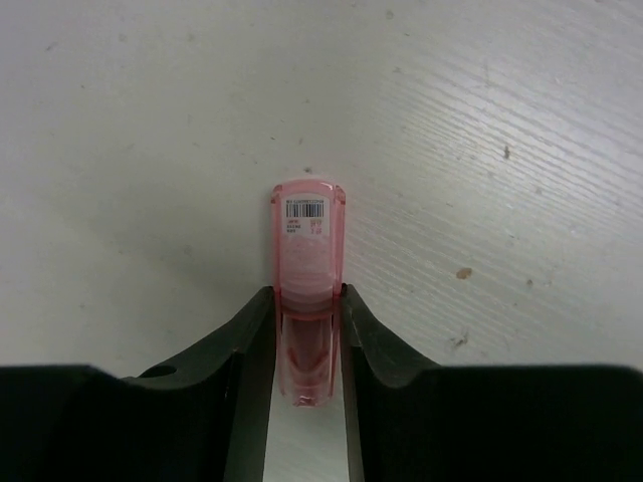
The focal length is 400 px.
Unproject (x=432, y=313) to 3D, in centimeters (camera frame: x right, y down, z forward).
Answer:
(4.1, 2.6, 15.0)

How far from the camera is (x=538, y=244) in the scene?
145 millimetres

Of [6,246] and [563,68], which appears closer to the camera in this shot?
[563,68]

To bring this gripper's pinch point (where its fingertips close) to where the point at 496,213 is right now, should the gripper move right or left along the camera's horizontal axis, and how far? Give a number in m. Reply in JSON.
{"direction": "right", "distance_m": 0.069}

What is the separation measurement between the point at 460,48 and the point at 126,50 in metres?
0.123

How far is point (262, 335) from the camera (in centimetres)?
10.3

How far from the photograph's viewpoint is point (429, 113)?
14.3cm

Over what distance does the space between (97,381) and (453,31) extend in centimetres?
15.1

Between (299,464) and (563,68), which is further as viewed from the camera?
(299,464)

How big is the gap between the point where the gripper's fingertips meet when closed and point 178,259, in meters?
0.053

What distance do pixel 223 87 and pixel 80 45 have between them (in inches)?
2.25

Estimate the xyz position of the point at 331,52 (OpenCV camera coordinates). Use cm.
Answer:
(0.3, -6.9, 14.3)

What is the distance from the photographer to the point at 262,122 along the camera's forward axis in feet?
0.482

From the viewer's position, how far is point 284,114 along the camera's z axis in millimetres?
146

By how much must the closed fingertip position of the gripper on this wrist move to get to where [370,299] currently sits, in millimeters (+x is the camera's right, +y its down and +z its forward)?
(23, 2, 2)

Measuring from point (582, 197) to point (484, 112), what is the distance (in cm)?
4.7

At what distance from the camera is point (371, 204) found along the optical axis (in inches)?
5.81

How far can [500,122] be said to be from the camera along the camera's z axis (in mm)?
142

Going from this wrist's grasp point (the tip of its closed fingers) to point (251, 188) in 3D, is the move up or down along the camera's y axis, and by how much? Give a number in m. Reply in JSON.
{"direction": "up", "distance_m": 0.040}

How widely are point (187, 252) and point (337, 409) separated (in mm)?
85

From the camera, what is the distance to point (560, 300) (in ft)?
0.483

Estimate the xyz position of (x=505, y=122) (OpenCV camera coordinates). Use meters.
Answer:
(0.065, -0.044, 0.142)

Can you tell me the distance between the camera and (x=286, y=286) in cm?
14.0

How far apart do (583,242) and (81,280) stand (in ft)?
0.634
